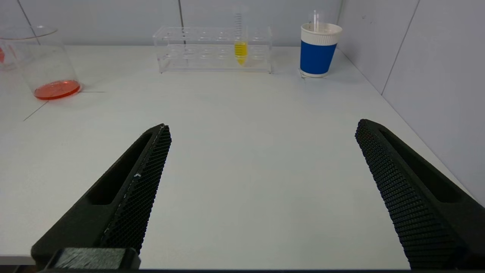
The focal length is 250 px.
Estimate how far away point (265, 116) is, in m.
0.392
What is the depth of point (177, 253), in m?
0.218
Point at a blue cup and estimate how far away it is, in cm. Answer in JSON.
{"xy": [319, 42], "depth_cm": 45.5}
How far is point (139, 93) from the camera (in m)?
0.446
